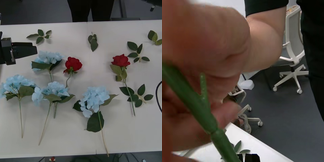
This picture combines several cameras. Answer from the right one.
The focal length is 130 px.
* **pixel x=300, y=161 observed depth:** 4 ft
* **measured depth of pixel x=238, y=143:** 2 ft
* **pixel x=300, y=161 → pixel x=276, y=100 length:** 3 ft
